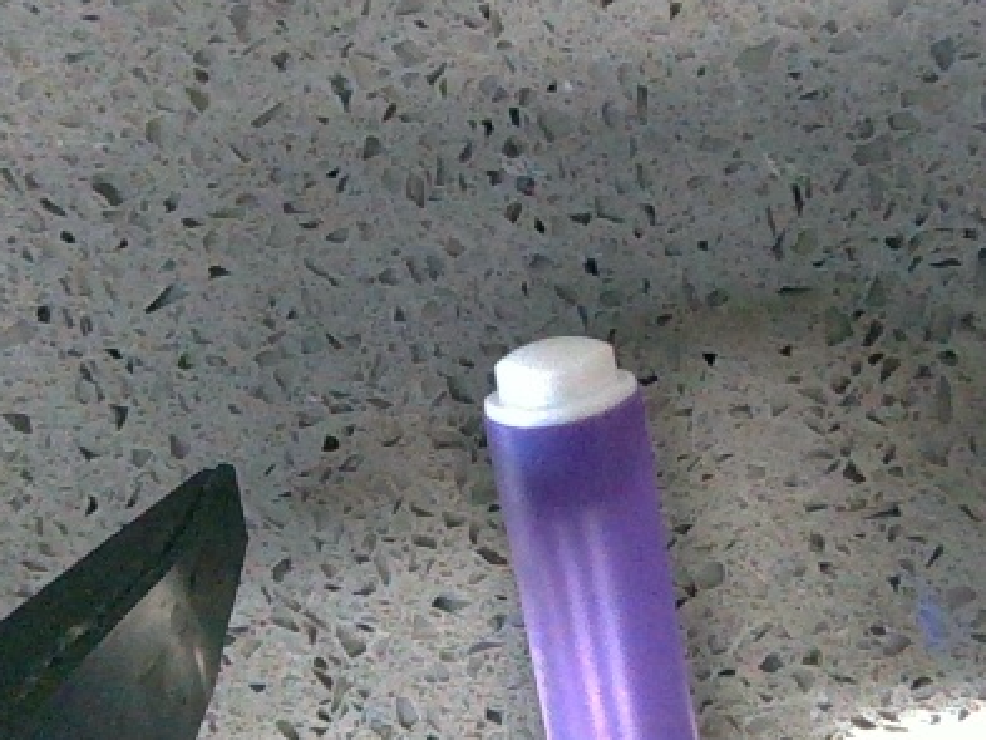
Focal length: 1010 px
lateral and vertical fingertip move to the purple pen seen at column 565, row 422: Left by 0.7 cm / up by 1.2 cm.
